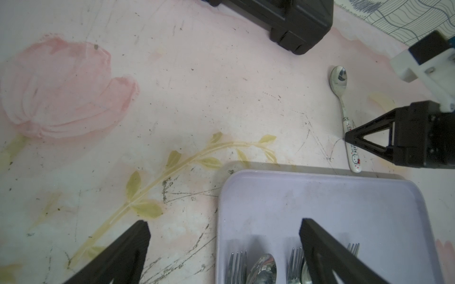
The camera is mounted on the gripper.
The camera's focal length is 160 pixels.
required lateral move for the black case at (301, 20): right
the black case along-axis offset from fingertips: 20.9cm
